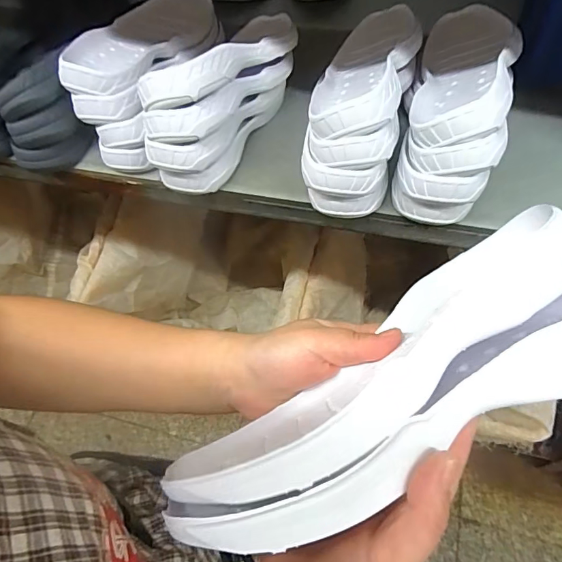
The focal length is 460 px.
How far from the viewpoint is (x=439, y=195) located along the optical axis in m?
0.423

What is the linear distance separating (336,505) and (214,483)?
2.17 inches

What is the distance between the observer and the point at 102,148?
21.49 inches

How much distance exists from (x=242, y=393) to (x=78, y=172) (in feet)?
1.415

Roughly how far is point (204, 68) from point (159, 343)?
0.272 metres

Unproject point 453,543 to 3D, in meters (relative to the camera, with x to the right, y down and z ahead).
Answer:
(0.420, 0.640, 1.124)

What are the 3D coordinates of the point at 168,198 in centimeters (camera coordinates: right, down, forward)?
(-14.4, -10.6, 58.9)

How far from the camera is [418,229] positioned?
504 mm

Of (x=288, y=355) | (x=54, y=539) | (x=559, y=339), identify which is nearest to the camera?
(x=54, y=539)

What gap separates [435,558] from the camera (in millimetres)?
1120

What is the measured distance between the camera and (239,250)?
51.65 inches

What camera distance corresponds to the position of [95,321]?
1.090 ft

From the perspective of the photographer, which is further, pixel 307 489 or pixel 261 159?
pixel 261 159

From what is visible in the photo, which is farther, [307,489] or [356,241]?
[356,241]

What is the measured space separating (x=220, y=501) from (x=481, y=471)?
4.002 feet

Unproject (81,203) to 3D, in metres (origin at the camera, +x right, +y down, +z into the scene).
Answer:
(-0.640, -0.250, 1.481)

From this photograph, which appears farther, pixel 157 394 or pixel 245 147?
pixel 245 147

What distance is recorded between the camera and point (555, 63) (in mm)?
513

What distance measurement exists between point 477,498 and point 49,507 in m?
1.235

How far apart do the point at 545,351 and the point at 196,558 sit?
1.057ft

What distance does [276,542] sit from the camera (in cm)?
18.9

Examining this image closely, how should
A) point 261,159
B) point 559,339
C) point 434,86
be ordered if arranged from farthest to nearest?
1. point 261,159
2. point 434,86
3. point 559,339

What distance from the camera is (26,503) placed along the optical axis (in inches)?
7.47
